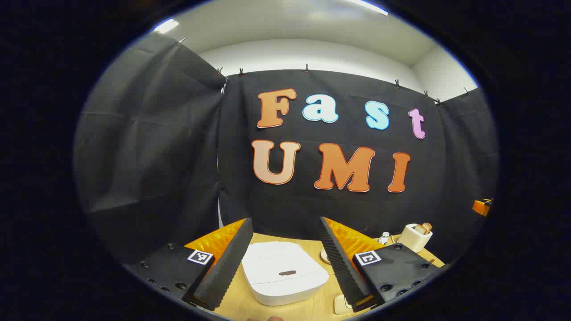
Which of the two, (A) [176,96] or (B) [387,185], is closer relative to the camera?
(A) [176,96]

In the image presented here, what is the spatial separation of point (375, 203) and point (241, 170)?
944mm

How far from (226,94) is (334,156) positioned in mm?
982

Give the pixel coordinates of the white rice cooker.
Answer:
(285, 272)

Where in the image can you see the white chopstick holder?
[415,237]

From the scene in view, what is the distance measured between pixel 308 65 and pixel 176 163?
1.179 metres

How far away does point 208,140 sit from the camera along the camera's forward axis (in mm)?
879

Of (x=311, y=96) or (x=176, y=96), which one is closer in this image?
(x=176, y=96)

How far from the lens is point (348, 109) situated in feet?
2.558

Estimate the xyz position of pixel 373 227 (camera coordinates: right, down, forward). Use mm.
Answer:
(568, 494, 719)

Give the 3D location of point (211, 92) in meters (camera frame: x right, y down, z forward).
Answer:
(-0.569, -0.579, 0.843)

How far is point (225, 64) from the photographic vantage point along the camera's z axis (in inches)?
38.27

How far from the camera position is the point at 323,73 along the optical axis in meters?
0.800

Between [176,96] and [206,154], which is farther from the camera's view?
[206,154]

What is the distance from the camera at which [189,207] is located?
2.216ft

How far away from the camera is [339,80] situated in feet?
2.555

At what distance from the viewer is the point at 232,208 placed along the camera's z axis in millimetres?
1001

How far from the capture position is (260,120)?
0.912 metres

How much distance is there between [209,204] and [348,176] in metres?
0.942
